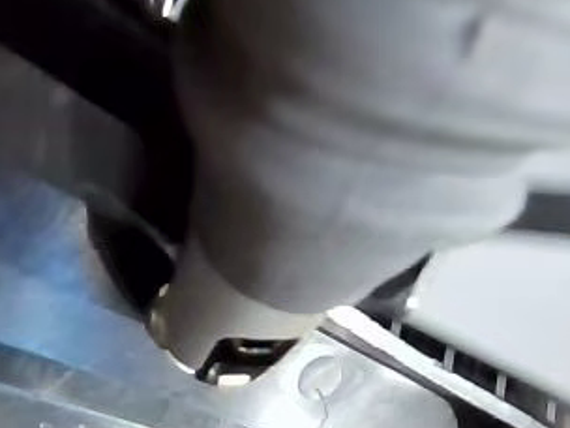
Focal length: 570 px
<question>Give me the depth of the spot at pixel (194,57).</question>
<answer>About 7.8 cm</answer>
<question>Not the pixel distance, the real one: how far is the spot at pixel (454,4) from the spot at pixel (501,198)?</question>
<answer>About 2.6 cm</answer>
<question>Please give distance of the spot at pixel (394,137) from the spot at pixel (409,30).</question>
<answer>About 1.2 cm</answer>
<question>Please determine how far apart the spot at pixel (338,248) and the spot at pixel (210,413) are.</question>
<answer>About 8.3 cm</answer>
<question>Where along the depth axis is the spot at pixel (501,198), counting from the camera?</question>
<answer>About 8.1 cm</answer>
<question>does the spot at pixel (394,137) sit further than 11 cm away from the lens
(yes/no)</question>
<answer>No</answer>
